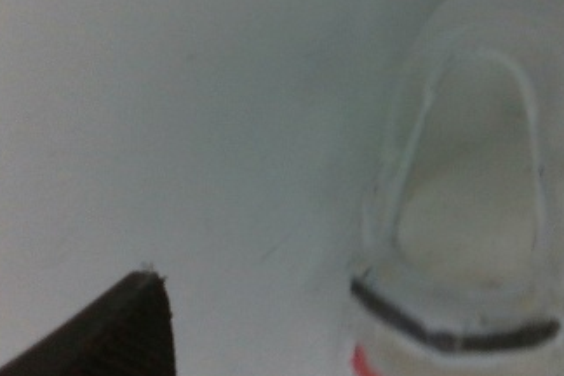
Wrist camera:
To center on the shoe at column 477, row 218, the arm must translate right.
